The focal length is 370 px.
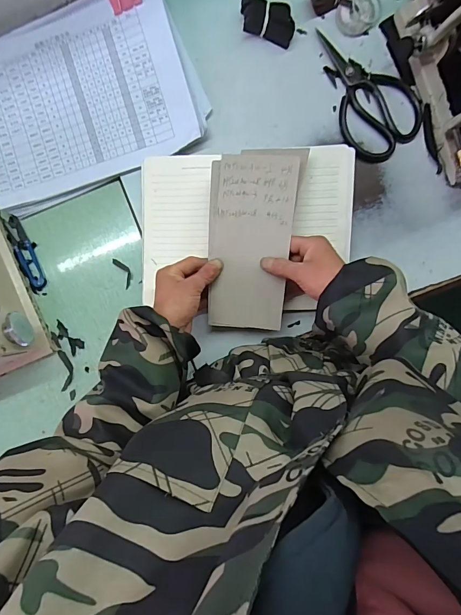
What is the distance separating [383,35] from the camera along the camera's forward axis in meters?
0.525

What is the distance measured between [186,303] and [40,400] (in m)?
0.288

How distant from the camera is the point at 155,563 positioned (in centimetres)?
18.2

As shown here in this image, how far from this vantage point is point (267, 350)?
16.36 inches

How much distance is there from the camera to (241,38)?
0.523 metres

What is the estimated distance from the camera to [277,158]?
44.9 cm

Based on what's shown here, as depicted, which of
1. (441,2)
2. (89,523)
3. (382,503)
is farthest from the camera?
(441,2)

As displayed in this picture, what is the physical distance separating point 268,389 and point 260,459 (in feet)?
0.201

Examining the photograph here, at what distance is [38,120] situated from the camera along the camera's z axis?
0.515 metres

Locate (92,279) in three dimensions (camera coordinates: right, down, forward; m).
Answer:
(-0.202, -0.039, 0.527)

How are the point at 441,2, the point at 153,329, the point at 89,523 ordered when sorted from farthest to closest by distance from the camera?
the point at 441,2 > the point at 153,329 > the point at 89,523

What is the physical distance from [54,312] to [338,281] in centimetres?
39.5

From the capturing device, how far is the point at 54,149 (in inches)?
20.25

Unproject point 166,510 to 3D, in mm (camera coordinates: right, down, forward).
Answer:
(-37, 118, 203)

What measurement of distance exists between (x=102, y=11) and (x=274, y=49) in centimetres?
23.4

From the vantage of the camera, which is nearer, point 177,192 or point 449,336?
point 449,336

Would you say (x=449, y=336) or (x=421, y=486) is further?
(x=449, y=336)

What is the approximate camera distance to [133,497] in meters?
0.203

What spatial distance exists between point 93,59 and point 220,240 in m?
0.307

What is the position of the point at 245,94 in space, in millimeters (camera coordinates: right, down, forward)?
(19, -290, 524)

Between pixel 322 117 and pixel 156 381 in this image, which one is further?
pixel 322 117

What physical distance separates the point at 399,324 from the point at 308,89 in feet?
1.179

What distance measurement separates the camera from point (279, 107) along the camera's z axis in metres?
0.525
